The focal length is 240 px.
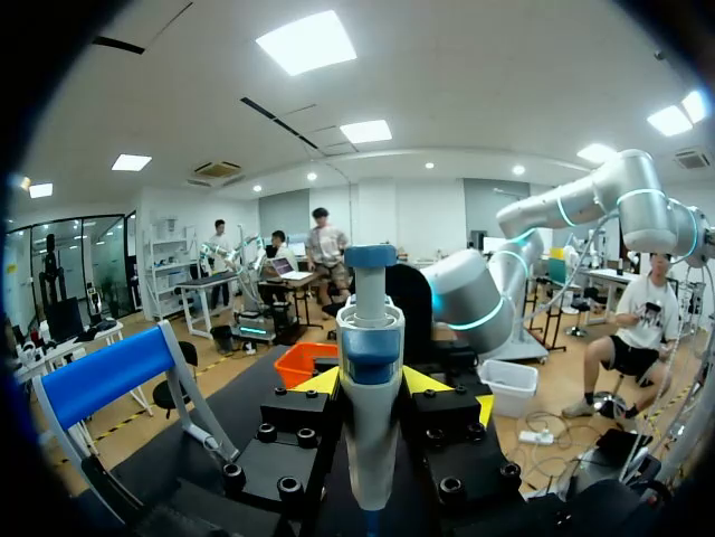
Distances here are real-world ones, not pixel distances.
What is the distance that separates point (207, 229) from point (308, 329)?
3.64m

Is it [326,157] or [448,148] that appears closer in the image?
[448,148]

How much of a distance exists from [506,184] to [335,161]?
12.718ft

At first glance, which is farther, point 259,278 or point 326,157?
point 326,157

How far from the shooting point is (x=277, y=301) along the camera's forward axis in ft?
10.51

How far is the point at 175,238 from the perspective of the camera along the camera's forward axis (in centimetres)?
342.0

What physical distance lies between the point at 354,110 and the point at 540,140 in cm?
264.7

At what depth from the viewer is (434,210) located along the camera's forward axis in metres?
5.02

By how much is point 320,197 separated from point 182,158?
3564mm

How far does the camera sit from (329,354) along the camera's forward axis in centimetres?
63.4

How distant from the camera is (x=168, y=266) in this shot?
318.8 cm

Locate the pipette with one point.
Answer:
(369, 370)

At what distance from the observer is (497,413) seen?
123.4 cm

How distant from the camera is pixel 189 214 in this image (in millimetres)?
3842

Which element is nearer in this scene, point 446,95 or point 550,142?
point 446,95

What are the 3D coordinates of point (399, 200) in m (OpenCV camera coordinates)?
(0.691, -1.765, 5.109)

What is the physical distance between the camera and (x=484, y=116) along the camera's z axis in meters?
2.11

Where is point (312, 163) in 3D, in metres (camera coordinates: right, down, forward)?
(-0.973, -1.994, 3.677)
